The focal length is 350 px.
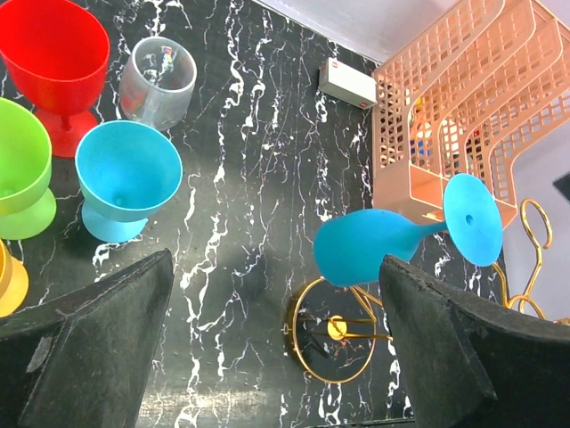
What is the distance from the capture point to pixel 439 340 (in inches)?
3.61

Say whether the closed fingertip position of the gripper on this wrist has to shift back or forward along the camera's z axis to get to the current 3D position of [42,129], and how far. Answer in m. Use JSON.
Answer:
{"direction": "forward", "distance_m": 0.117}

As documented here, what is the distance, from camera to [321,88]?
2.136 ft

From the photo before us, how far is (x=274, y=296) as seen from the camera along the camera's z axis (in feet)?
1.67

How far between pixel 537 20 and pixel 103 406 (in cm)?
79.6

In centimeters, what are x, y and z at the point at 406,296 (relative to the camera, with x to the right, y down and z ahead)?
(4.3, 2.7, 11.6)

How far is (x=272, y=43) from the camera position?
2.060 feet

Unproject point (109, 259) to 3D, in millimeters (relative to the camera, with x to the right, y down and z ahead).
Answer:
(-203, 52, 415)

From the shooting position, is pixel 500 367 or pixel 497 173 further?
pixel 497 173

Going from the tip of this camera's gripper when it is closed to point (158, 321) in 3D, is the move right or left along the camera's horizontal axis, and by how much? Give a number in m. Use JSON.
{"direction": "left", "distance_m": 0.044}

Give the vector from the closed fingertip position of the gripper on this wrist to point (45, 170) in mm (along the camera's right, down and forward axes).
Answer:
(-173, -53, 111)

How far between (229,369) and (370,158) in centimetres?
45.4

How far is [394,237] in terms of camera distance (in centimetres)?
32.2

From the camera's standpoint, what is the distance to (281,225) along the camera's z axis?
54.4 centimetres

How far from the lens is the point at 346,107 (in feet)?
2.23

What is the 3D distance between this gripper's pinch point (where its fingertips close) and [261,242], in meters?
0.37

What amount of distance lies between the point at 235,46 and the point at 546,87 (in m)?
0.58

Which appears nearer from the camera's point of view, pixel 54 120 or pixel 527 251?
pixel 54 120

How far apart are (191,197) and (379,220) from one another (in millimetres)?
265

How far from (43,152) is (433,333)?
30.8cm

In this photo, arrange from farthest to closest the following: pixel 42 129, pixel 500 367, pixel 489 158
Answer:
pixel 489 158 → pixel 42 129 → pixel 500 367

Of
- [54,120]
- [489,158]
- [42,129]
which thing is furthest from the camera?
[489,158]

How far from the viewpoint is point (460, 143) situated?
2.306ft

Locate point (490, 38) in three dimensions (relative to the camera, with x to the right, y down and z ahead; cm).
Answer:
(36.6, -30.7, 59.6)

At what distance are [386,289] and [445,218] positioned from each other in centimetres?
14.7

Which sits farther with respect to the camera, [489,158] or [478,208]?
[489,158]

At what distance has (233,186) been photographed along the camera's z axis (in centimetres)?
52.0
